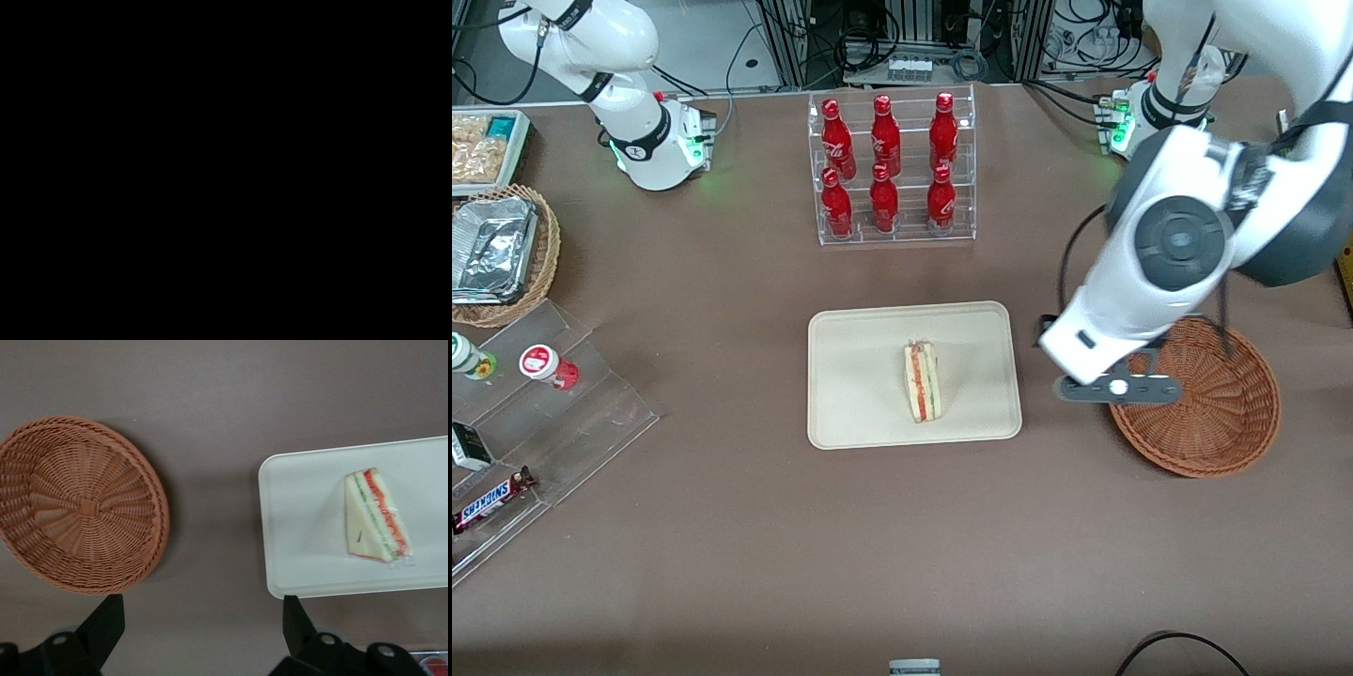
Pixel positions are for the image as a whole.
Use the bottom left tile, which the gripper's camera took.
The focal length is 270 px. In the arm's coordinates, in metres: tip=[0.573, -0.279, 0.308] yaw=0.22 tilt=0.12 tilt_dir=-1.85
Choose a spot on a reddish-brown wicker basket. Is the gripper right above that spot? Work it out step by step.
Reddish-brown wicker basket: pixel (77, 505)
Where the gripper would land: (227, 495)
Error right in the image ≈ -0.256 m
Error up in the image ≈ -0.014 m
Image right, in the arm's axes = (cos(yaw), sin(yaw)) = (cos(0.22), sin(0.22)) = (0.976, 0.218)
Image up, in the arm's axes = (-sin(yaw), cos(yaw)) = (-0.218, 0.976)
Move = error right * image right + error up * image up = -0.256 * (0.976, 0.218) + (-0.014) * (-0.218, 0.976) = (-0.247, -0.069) m
New position = tip + move = (0.573, -0.279) + (-0.247, -0.069) = (0.326, -0.348) m
Distance to move = sqrt((-0.247)^2 + (-0.069)^2) = 0.256 m
Lined up (within 0.02 m)? 0.256 >= 0.02, so no
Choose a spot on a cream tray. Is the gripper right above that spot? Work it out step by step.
Cream tray: pixel (301, 515)
Where the gripper would land: (227, 495)
Error right in the image ≈ 0.124 m
Error up in the image ≈ -0.036 m
Image right, in the arm's axes = (cos(yaw), sin(yaw)) = (cos(0.22), sin(0.22)) = (0.976, 0.218)
Image up, in the arm's axes = (-sin(yaw), cos(yaw)) = (-0.218, 0.976)
Move = error right * image right + error up * image up = 0.124 * (0.976, 0.218) + (-0.036) * (-0.218, 0.976) = (0.129, -0.008) m
New position = tip + move = (0.573, -0.279) + (0.129, -0.008) = (0.702, -0.287) m
Distance to move = sqrt(0.129^2 + (-0.008)^2) = 0.129 m
Lined up (within 0.02 m)? 0.129 >= 0.02, so no
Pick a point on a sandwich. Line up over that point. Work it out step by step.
Sandwich: pixel (375, 515)
Where the gripper would land: (227, 495)
Error right in the image ≈ 0.214 m
Error up in the image ≈ -0.017 m
Image right, in the arm's axes = (cos(yaw), sin(yaw)) = (cos(0.22), sin(0.22)) = (0.976, 0.218)
Image up, in the arm's axes = (-sin(yaw), cos(yaw)) = (-0.218, 0.976)
Move = error right * image right + error up * image up = 0.214 * (0.976, 0.218) + (-0.017) * (-0.218, 0.976) = (0.213, 0.030) m
New position = tip + move = (0.573, -0.279) + (0.213, 0.030) = (0.786, -0.249) m
Distance to move = sqrt(0.213^2 + 0.030^2) = 0.215 m
Lined up before moving (within 0.02 m)? 0.215 >= 0.02, so no
